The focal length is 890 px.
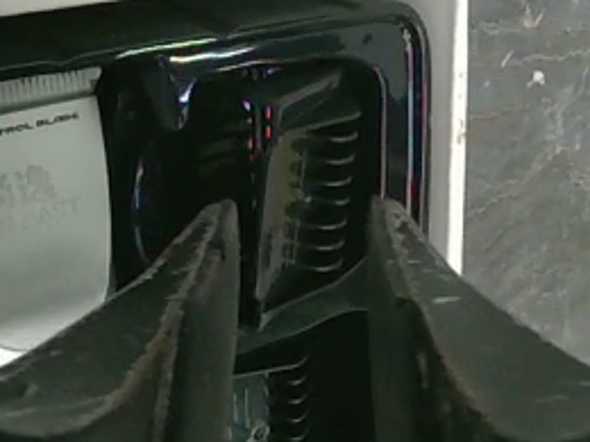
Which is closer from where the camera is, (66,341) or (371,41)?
(66,341)

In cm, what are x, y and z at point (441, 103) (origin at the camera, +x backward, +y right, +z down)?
(-20.3, 3.4, -2.7)

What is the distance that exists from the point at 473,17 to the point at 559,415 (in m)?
0.243

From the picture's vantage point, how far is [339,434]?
22.1 centimetres

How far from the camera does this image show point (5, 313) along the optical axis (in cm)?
15.7

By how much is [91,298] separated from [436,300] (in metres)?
0.085

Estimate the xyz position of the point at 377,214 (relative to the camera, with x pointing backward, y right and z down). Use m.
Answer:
(-0.138, 0.013, -0.001)

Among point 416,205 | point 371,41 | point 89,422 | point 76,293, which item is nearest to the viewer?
point 89,422

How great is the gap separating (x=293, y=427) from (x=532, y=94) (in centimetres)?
17.5

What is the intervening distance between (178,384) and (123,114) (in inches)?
3.65

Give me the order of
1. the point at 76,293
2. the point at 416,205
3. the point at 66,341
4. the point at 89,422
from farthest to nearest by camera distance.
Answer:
the point at 416,205
the point at 76,293
the point at 66,341
the point at 89,422

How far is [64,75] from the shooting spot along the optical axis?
15.8 cm

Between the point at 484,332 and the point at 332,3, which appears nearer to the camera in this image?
the point at 484,332

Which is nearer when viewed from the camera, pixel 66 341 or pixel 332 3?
pixel 66 341

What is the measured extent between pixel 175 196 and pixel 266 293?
0.104ft

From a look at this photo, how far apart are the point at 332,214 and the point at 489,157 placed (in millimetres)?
139

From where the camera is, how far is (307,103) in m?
0.184

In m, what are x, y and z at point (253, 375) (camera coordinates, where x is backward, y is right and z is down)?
(-0.198, -0.009, 0.033)

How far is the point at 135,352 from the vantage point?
0.088 m

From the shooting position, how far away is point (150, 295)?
0.104m

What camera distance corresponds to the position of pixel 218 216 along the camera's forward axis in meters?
0.136

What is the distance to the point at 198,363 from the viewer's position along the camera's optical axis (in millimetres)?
95

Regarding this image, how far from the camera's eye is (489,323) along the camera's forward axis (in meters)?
0.095
